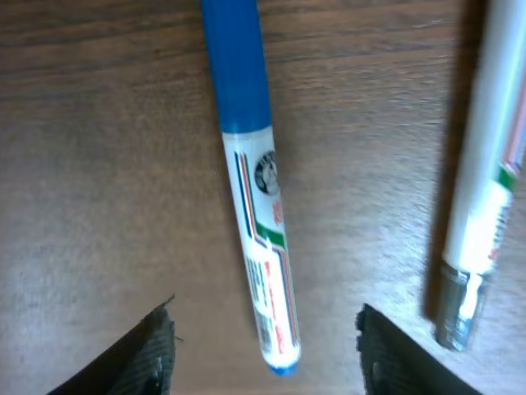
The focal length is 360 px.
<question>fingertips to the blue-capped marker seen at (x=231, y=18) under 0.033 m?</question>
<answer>No</answer>
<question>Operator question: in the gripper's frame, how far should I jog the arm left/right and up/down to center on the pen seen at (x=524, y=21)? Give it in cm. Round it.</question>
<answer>Right: 6 cm / up: 7 cm</answer>
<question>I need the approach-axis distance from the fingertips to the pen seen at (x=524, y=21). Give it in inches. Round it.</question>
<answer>1 in</answer>
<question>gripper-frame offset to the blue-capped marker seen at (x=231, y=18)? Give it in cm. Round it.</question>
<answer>Left: 1 cm / up: 7 cm / forward: 3 cm</answer>
